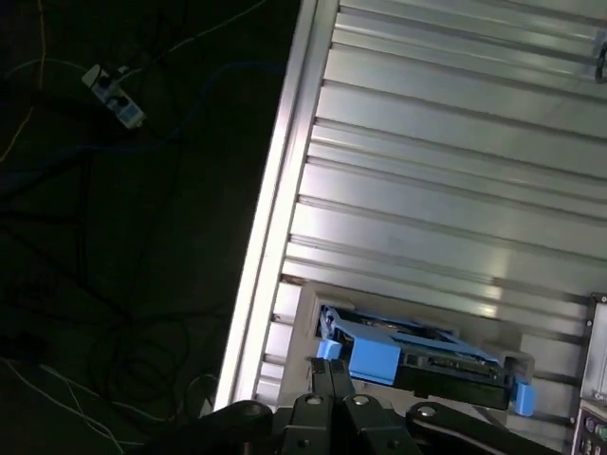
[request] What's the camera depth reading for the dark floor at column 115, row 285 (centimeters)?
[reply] 119.3 cm
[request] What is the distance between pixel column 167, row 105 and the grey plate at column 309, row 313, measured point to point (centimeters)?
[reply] 108.3 cm
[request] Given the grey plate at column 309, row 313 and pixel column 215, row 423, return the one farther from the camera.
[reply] the grey plate at column 309, row 313
